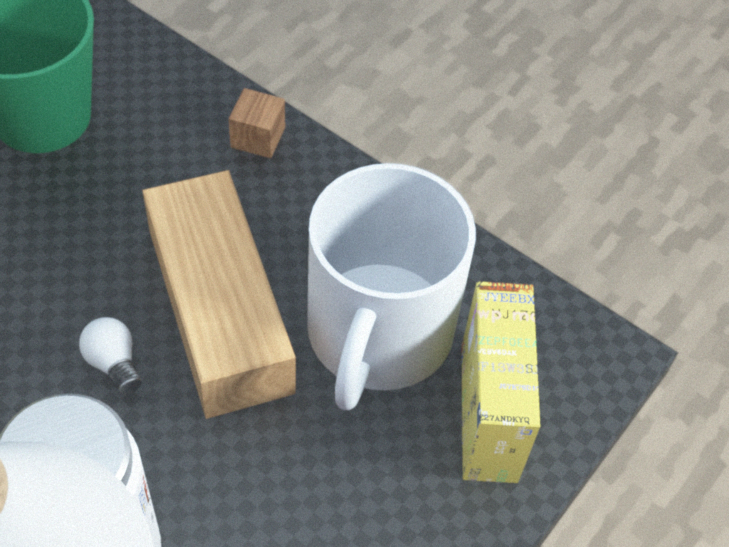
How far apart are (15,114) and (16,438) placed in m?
0.26

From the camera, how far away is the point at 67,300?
655mm

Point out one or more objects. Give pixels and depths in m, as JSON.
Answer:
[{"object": "block", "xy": [257, 122], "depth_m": 0.701}]

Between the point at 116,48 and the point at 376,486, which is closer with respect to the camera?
the point at 376,486

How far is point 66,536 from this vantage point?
0.987 feet

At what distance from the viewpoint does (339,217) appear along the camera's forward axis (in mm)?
620

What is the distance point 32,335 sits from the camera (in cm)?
64.1

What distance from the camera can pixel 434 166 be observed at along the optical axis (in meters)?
1.71

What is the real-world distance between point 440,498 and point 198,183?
220 millimetres

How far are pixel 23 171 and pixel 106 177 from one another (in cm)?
5.0

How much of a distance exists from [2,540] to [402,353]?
33.9 centimetres

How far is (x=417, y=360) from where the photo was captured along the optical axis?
61.4cm

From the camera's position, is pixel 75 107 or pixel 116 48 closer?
pixel 75 107

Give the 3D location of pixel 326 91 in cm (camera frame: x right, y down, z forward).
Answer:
(-5.8, -27.9, 178.1)

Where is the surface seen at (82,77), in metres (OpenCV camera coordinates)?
(-0.165, -0.114, 0.677)

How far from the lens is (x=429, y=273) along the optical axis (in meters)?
0.66

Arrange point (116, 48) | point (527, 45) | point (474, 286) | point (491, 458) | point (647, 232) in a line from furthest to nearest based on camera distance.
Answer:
point (527, 45) > point (647, 232) > point (116, 48) > point (474, 286) > point (491, 458)

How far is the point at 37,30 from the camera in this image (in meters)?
0.71
